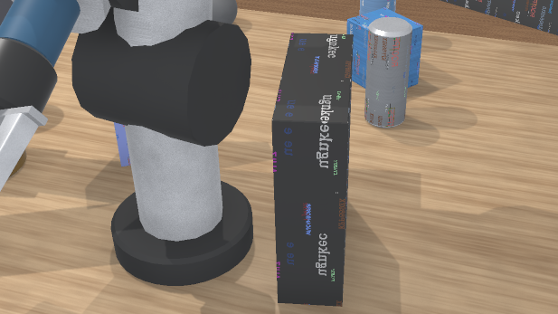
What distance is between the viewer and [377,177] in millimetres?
858

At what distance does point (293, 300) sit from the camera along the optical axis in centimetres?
69.0

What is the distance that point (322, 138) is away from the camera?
58.6 cm

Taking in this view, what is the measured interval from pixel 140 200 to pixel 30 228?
6.38 inches

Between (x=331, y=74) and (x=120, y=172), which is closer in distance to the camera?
(x=331, y=74)

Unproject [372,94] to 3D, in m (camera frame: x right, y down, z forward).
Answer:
(0.117, -0.079, 0.926)

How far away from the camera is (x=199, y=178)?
0.690 m

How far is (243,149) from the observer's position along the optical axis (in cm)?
91.3

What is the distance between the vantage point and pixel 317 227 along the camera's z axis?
2.092ft

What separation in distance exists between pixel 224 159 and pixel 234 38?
27.7cm

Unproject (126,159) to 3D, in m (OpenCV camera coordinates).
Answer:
(-0.182, 0.003, 0.884)

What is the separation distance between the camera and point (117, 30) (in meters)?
0.625

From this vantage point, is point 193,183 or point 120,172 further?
point 120,172

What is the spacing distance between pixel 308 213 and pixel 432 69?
524 mm

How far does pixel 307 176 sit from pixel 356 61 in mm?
455

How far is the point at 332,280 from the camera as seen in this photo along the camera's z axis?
0.671 meters

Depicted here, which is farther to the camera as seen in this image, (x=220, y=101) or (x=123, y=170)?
(x=123, y=170)
